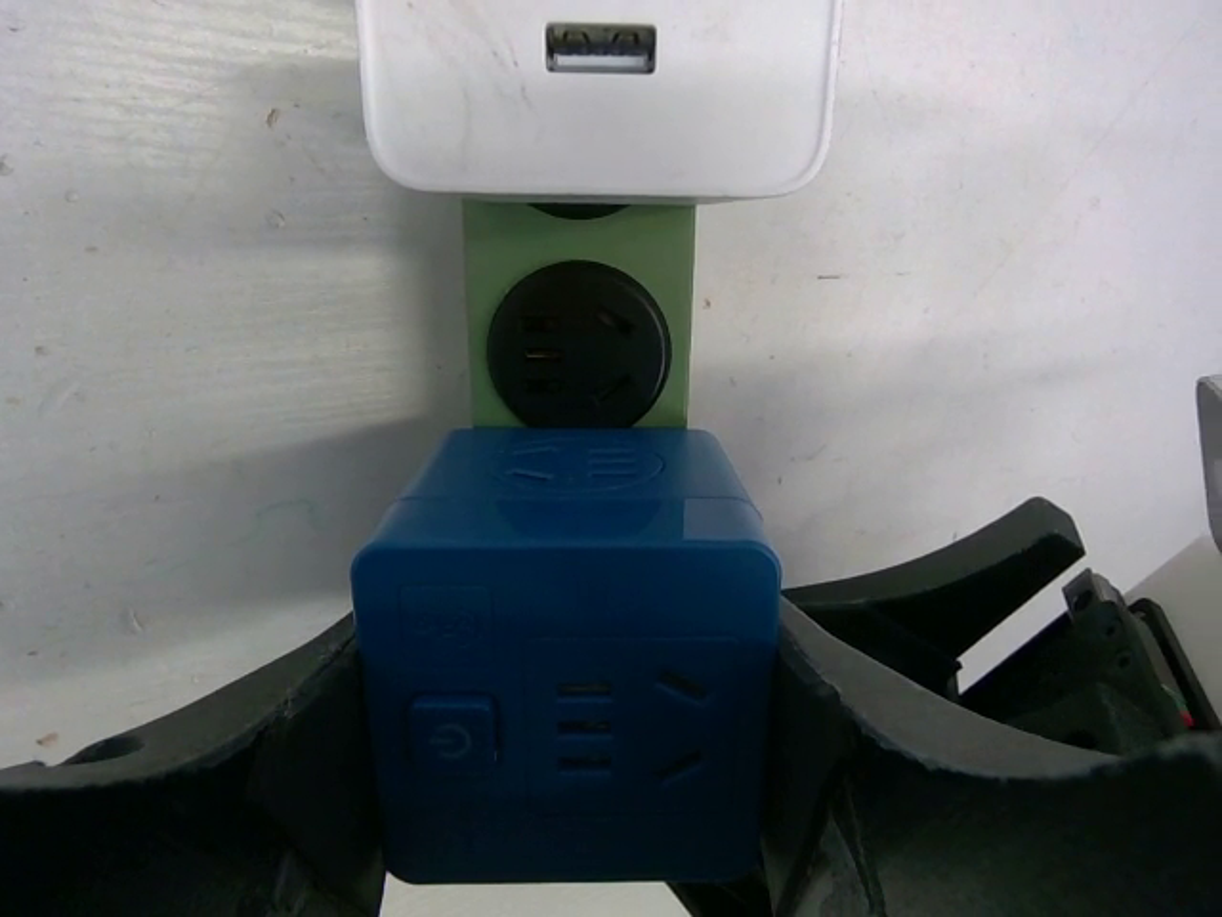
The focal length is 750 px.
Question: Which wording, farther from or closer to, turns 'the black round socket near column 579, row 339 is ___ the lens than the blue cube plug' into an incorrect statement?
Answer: Closer to

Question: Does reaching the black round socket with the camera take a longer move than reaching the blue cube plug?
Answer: Yes

